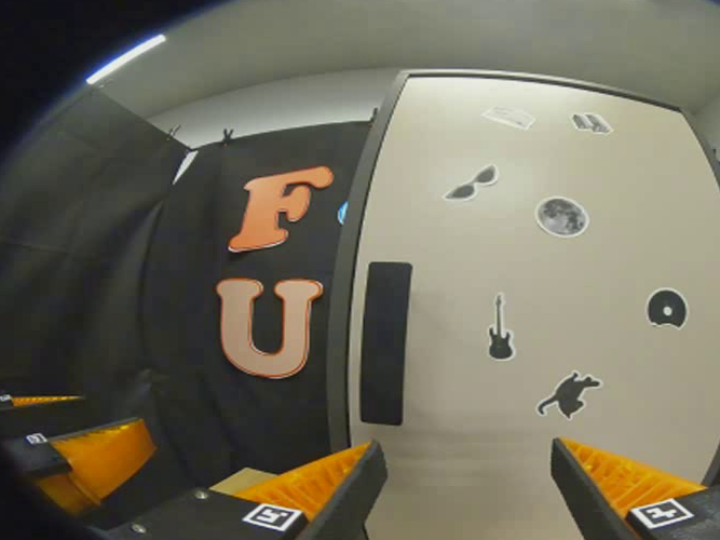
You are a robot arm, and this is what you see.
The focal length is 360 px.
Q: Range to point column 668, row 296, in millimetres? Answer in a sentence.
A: The range from the camera to point column 668, row 296 is 183 millimetres.
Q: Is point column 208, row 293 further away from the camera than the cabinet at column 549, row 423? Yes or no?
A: Yes
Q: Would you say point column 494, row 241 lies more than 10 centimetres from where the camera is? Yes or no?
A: Yes
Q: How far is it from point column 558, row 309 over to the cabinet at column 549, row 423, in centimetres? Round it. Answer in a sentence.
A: The segment joining point column 558, row 309 and the cabinet at column 549, row 423 has a length of 10 centimetres.
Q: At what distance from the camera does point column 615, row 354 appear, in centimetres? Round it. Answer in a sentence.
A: Point column 615, row 354 appears at a camera distance of 19 centimetres.
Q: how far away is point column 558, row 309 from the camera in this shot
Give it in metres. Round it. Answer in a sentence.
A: Along the camera's viewing axis, point column 558, row 309 is 0.21 metres out.
